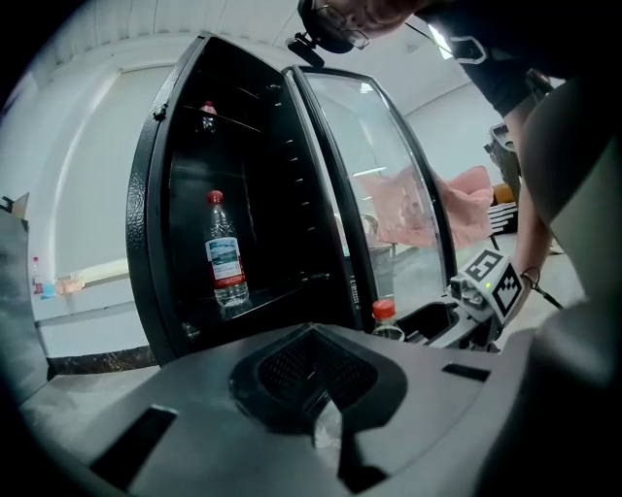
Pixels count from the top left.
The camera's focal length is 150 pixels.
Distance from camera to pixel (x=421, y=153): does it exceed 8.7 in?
yes
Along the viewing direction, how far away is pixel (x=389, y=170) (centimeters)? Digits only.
47.2
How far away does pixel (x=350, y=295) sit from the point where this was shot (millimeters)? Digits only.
368
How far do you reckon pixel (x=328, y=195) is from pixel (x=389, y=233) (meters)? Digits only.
0.292
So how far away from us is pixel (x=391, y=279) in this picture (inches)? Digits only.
20.4
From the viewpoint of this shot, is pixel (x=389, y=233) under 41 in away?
yes
